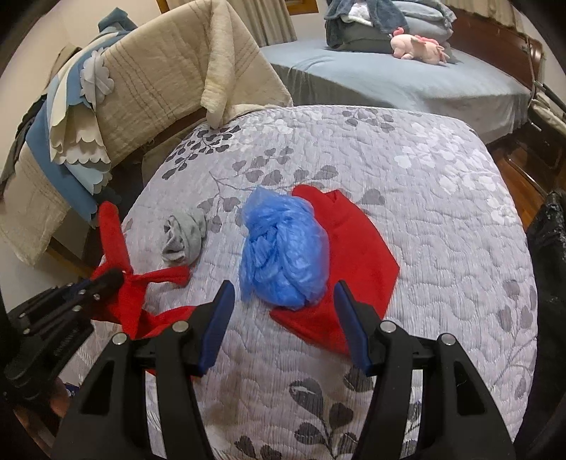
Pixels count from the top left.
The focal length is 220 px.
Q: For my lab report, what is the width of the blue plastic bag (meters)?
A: 0.062
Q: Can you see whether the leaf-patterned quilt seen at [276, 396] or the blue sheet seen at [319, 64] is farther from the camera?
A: blue sheet
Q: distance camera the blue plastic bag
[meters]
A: 0.139
